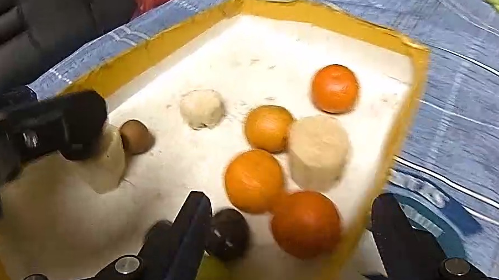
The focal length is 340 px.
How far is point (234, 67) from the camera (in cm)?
27.8
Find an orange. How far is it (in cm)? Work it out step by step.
Pixel: (306, 225)
Opposite edges: (271, 231), (340, 220)
Size in the image = √((340 - 271)² + (231 - 220)²) = 70 px
Real size ≈ 3.3 cm
Depth = focal length · real size / size in the image = 340 · 3.3 / 70 = 16.0 cm
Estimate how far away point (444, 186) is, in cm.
20.2
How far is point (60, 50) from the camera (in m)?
0.72
